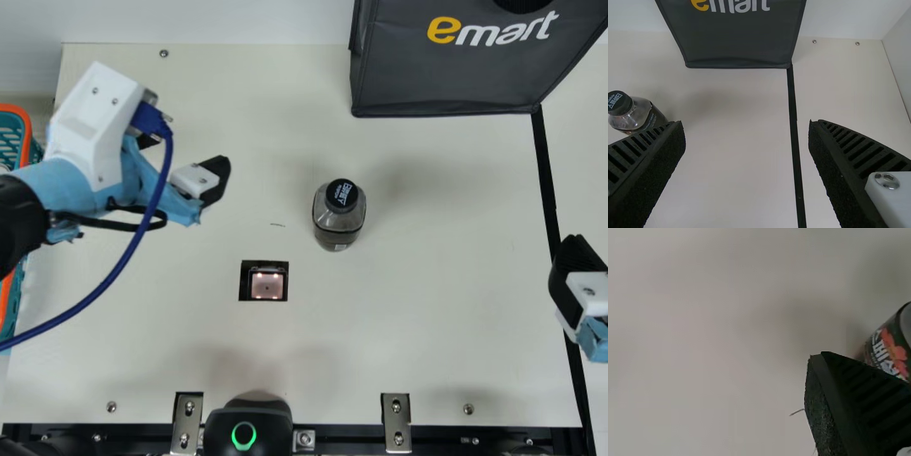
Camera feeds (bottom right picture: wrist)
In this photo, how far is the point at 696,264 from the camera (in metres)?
0.382

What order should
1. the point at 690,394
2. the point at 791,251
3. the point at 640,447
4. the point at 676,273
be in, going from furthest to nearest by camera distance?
the point at 791,251 → the point at 676,273 → the point at 690,394 → the point at 640,447

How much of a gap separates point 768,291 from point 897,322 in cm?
15.6

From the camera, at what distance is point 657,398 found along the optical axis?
1.074 ft

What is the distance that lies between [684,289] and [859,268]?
7.96 inches

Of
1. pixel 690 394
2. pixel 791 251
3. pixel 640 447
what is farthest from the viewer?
pixel 791 251

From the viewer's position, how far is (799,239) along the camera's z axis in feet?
1.351

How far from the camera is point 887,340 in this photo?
0.273 metres

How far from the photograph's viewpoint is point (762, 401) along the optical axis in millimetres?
341

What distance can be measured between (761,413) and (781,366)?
0.051 meters

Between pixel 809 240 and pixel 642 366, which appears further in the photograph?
pixel 809 240

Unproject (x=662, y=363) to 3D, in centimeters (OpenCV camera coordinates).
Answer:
(-9.6, 2.1, 33.9)

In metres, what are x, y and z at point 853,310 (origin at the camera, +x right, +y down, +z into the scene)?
(0.102, -0.034, 0.389)

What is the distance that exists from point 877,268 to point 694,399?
0.255 m

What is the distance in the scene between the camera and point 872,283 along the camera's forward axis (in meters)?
0.404

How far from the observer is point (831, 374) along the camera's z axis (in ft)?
0.354

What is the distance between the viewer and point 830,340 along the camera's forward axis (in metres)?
0.373

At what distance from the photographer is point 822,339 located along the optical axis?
37.2 cm

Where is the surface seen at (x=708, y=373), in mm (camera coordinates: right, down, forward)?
(-51, 31, 343)

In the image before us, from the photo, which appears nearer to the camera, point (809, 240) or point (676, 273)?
point (676, 273)

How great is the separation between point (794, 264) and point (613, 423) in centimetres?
25.6

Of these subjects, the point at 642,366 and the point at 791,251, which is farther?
the point at 791,251

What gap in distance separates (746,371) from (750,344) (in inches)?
1.13
